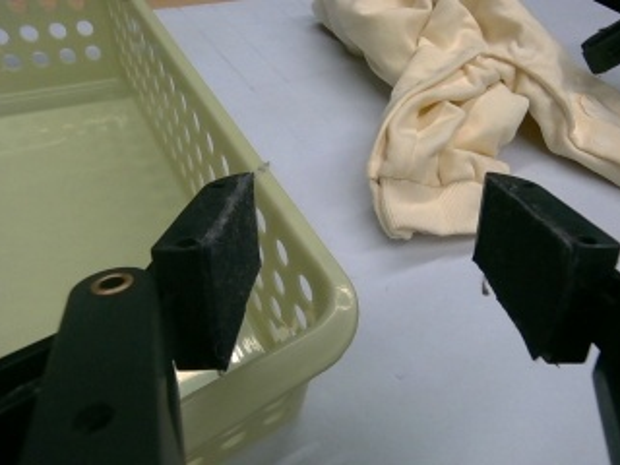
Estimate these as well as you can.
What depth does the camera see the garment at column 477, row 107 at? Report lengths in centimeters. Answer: 25.4 centimeters.
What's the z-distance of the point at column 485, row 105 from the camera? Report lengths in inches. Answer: 10.0 inches.
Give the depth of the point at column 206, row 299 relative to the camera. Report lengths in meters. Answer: 0.079 meters.
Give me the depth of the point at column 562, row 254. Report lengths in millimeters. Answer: 73 millimeters.
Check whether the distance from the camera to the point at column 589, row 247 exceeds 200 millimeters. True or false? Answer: False.
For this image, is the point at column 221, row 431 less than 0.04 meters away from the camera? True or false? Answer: False.
